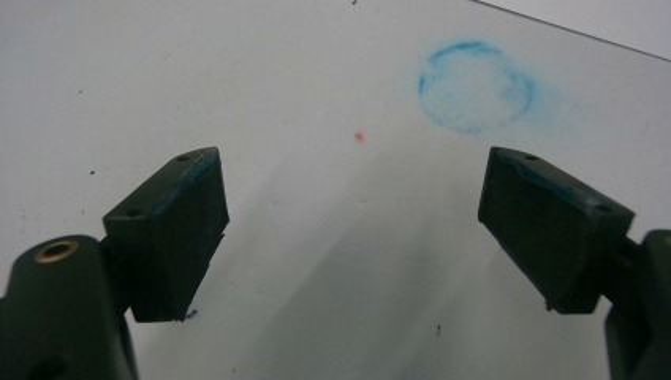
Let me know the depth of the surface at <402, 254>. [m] about 0.12 m
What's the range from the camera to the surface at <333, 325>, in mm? about 116 mm
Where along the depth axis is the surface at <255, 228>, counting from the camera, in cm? about 14 cm
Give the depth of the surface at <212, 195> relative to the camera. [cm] about 9 cm
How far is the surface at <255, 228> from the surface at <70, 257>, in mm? about 75 mm
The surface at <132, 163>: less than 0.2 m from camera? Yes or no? yes
